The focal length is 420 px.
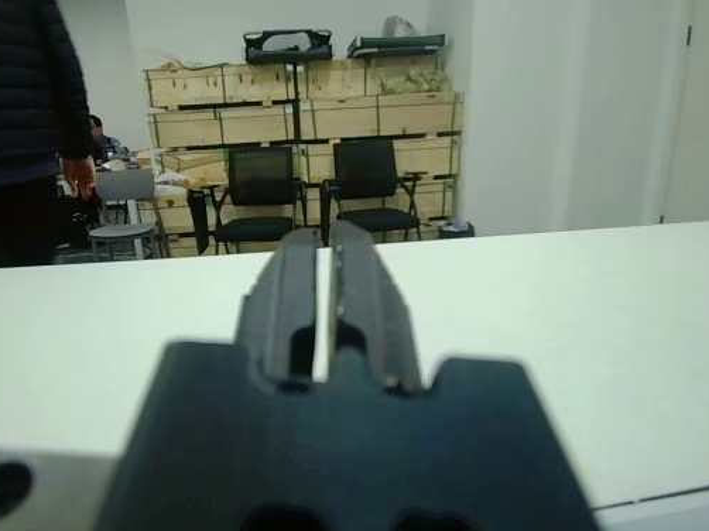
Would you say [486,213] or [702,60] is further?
[486,213]

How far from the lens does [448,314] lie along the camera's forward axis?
0.436m

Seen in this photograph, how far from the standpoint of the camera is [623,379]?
0.319 metres

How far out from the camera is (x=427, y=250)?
0.677 metres

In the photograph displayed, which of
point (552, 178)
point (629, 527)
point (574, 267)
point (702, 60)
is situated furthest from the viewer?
point (552, 178)

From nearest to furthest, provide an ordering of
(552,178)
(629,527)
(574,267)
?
(629,527), (574,267), (552,178)

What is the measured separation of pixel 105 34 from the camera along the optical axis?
343.9 cm

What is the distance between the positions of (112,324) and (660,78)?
2.682m

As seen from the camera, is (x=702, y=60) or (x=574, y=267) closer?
(x=574, y=267)

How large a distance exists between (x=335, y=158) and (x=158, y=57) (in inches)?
56.77

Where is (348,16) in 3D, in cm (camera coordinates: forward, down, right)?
(276.8, -163.4, -4.5)

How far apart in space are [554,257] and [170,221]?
2.349 metres

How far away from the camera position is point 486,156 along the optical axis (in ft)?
8.055

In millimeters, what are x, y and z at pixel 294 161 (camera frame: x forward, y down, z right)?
(2371, -594, -344)

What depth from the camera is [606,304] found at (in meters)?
0.455

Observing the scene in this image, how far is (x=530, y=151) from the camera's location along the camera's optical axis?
2426 millimetres

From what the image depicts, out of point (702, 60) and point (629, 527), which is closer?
point (629, 527)

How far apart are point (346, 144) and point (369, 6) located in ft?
3.630

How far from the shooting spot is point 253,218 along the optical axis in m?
2.476

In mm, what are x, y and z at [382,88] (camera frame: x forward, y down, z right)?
(2627, -1098, 166)

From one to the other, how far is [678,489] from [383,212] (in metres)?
2.235

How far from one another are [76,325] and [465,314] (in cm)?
41.5

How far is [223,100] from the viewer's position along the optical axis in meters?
2.518
